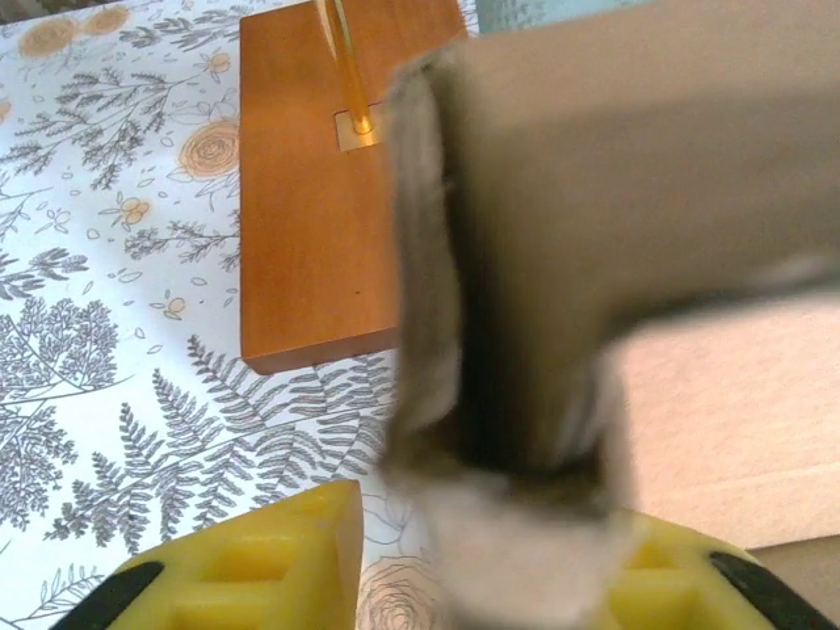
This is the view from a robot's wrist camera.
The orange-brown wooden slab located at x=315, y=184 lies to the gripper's left.
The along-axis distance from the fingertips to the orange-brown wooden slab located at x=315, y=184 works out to 16 cm.
